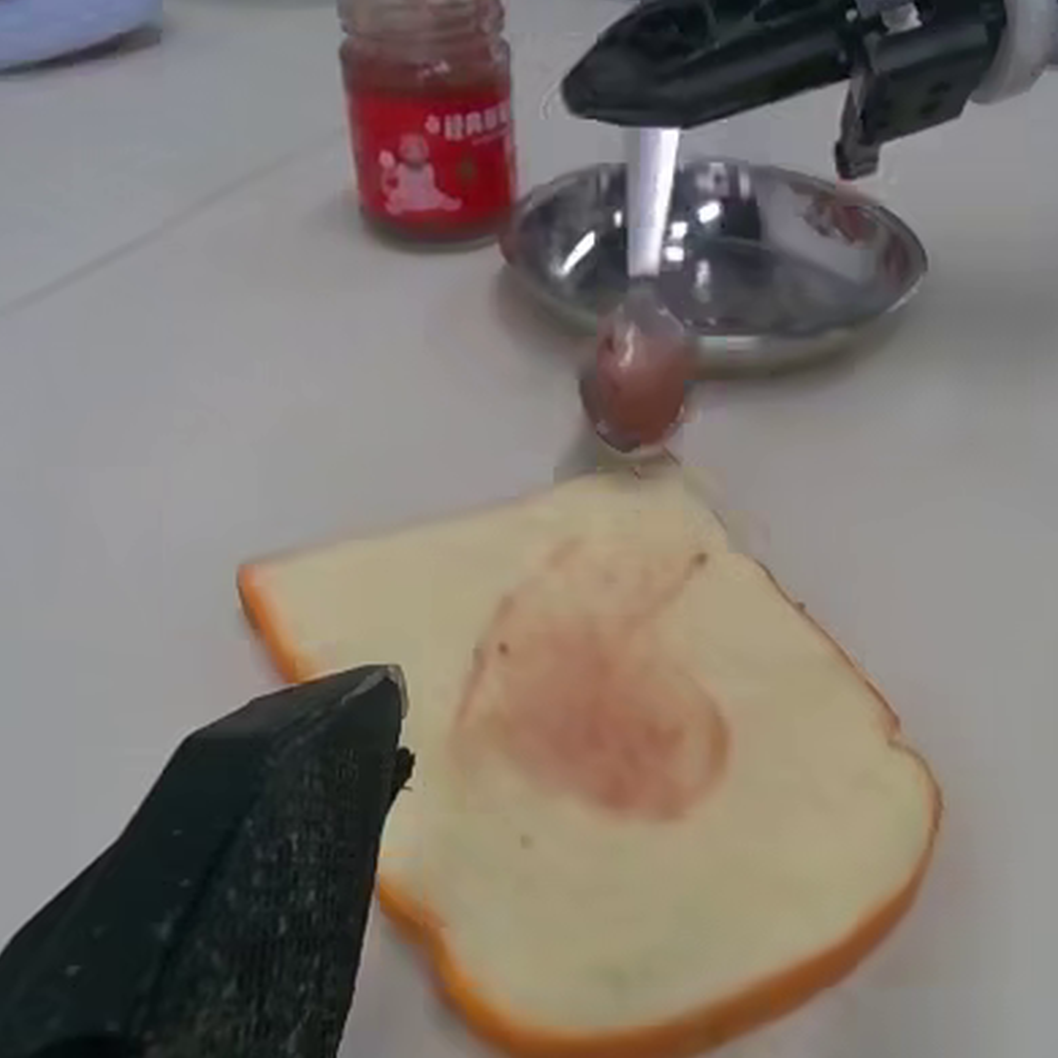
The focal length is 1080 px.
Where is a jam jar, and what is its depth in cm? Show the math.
Pixel: (421, 52)
Edge pixels: (348, 108), (508, 100)
Apparent size = sqrt((508 - 348)^2 + (108 - 100)^2) = 160 px
Actual size ≈ 5.3 cm
Depth = focal length * actual size / apparent size = 1080 * 5.3 / 160 = 35.8 cm
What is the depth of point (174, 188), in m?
0.409
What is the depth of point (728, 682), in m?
0.217
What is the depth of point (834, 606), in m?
0.256
